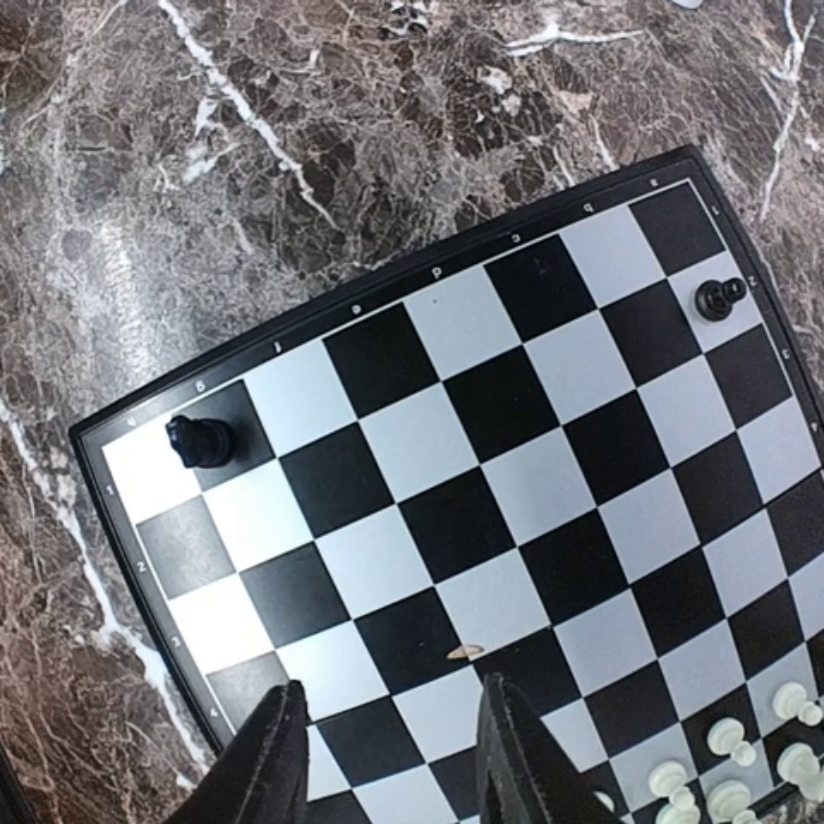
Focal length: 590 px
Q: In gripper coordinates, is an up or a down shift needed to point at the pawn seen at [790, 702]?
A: down
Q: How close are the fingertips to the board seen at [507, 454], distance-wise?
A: 11.9 centimetres
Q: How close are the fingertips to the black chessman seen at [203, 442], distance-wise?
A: 12.3 centimetres
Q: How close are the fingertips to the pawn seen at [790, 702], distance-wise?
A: 19.6 centimetres
